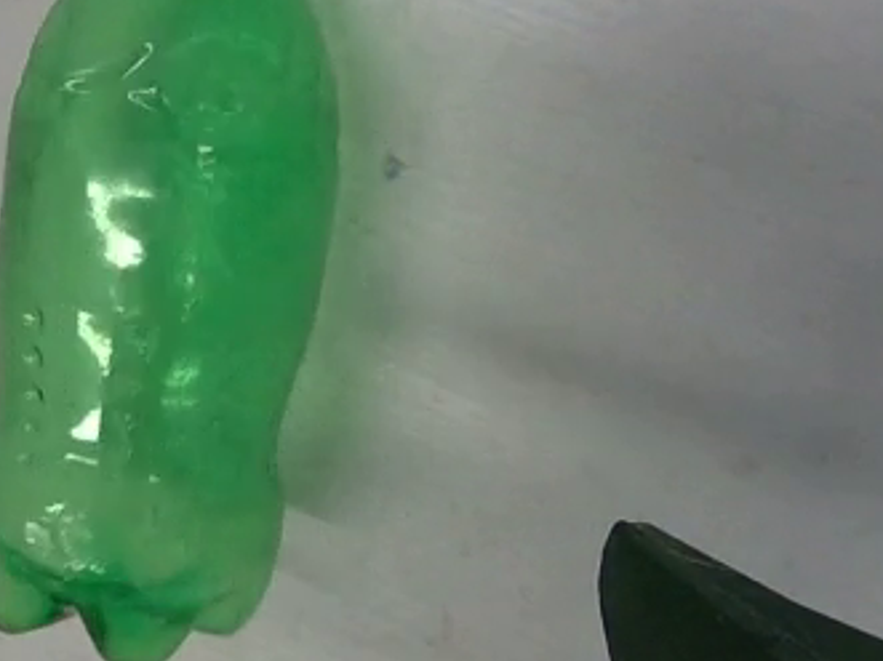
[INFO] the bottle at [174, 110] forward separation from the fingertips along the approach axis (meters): 0.060
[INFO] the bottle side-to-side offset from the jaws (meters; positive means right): -0.019
